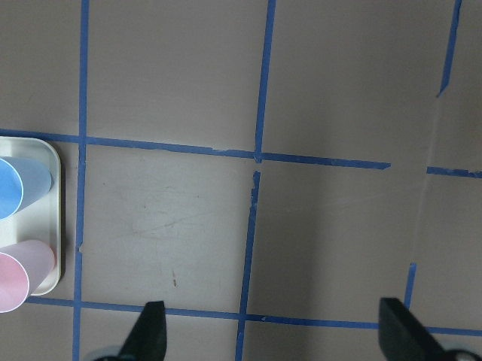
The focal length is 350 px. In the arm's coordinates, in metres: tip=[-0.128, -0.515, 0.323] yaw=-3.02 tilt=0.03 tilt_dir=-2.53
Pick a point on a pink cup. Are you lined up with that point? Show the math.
Pink cup: pixel (27, 261)
Going straight down, the gripper lands at: (247, 199)
Offset right in the picture ≈ -0.275 m
Offset up in the picture ≈ -0.062 m
Picture right, in the arm's axes = (cos(yaw), sin(yaw)) = (cos(-3.02), sin(-3.02)) = (-0.993, -0.121)
Picture up, in the arm's axes = (-sin(yaw), cos(yaw)) = (0.121, -0.993)
Move = offset right × picture right + offset up × picture up = -0.275 × (-0.993, -0.121) + (-0.062) × (0.121, -0.993) = (0.266, 0.095) m
Goal = tip + move = (-0.128, -0.515) + (0.266, 0.095) = (0.138, -0.420) m
Distance to move = √(0.266² + 0.095²) = 0.282 m
Lined up (within 0.02 m)? 0.282 ≥ 0.02, so no
